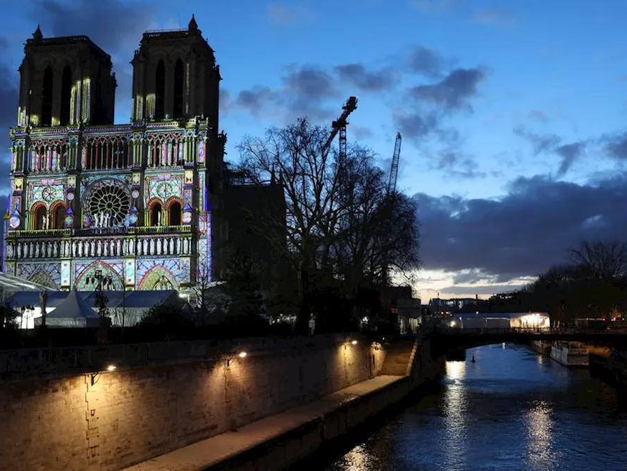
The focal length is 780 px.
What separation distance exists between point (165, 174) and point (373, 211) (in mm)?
34125

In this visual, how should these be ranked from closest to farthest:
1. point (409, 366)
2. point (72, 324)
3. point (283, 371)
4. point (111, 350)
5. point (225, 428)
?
point (111, 350) < point (225, 428) < point (283, 371) < point (72, 324) < point (409, 366)

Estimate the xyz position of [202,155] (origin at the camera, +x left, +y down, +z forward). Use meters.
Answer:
(11.21, -8.12, 79.35)

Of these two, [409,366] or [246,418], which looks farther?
[409,366]

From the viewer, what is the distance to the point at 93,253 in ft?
264

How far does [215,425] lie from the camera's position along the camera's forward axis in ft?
90.6

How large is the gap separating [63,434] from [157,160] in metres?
63.1

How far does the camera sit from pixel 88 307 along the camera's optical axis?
46250 millimetres

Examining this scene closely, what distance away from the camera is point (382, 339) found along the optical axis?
2273 inches

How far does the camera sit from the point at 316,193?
158ft

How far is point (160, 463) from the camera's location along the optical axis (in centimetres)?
2243

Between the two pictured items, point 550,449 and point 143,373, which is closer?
point 143,373

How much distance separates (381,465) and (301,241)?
20.8 meters

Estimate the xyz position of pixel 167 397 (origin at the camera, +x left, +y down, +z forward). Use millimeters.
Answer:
(4557, 5072, 24580)

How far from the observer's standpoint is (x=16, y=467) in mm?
17953

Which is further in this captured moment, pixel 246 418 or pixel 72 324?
pixel 72 324

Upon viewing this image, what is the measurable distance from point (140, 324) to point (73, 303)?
8.02m

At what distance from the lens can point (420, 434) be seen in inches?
1436

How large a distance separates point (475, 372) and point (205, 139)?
35798 mm

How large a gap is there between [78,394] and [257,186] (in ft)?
99.1

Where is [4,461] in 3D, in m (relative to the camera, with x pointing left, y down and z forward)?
(6.85, 5.01, 17.63)

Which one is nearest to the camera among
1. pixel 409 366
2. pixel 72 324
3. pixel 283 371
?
pixel 283 371

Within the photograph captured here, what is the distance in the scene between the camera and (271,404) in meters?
33.3
